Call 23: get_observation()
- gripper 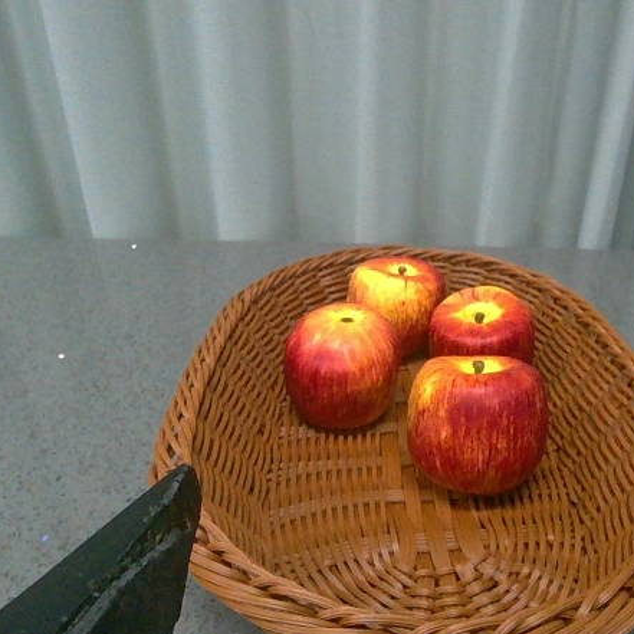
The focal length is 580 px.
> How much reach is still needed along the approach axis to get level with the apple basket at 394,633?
2.7 cm.
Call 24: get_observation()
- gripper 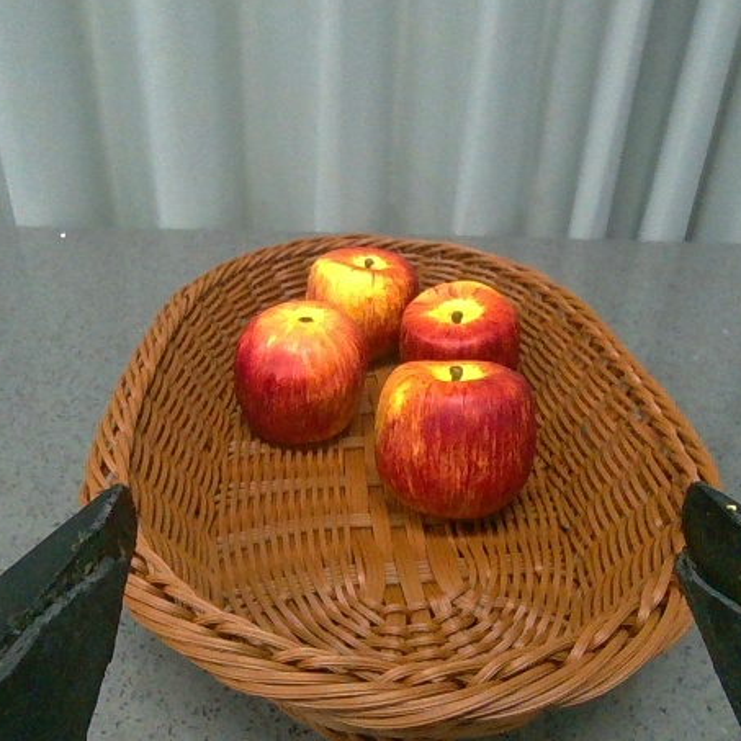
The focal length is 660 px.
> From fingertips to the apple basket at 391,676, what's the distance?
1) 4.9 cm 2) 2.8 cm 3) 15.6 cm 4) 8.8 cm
4
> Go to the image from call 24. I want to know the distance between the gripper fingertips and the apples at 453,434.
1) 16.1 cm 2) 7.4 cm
1
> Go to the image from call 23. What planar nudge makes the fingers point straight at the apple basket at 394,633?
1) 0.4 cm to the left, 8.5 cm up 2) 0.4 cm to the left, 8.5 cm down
2
